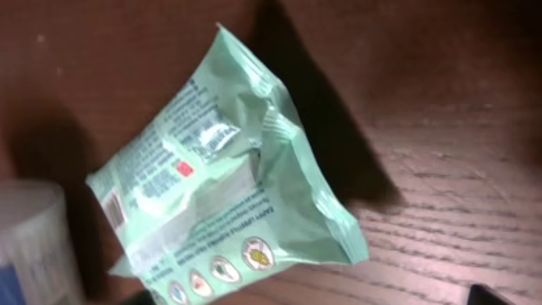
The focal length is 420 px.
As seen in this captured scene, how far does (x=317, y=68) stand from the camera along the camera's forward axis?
0.465ft

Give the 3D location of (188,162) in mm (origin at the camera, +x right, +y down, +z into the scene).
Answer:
(-28, 4, 150)

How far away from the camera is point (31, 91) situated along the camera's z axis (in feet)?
0.759

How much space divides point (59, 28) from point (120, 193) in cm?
8.7

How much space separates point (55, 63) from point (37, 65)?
0.015 meters

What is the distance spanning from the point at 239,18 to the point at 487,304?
12.0 centimetres

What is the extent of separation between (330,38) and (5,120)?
0.206 m

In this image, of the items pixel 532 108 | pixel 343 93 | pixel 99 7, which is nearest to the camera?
pixel 532 108

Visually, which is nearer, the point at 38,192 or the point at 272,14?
the point at 272,14

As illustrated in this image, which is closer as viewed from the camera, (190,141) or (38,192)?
(190,141)

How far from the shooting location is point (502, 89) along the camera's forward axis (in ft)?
0.372

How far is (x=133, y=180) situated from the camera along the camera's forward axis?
17.0 centimetres

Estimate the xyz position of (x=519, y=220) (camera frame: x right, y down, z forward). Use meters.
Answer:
(0.074, 0.020, 0.119)

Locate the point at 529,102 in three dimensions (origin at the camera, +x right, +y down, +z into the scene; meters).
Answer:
(0.070, -0.014, 0.110)

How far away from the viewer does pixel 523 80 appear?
11.0cm

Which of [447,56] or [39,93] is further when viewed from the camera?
[39,93]

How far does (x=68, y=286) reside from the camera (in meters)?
0.229

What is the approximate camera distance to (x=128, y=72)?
190mm

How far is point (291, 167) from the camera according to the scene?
13.0 cm

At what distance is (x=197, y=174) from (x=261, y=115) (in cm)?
3.4

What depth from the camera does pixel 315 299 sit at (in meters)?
0.166

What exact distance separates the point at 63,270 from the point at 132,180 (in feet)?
0.301

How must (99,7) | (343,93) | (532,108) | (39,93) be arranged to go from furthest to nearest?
1. (39,93)
2. (99,7)
3. (343,93)
4. (532,108)
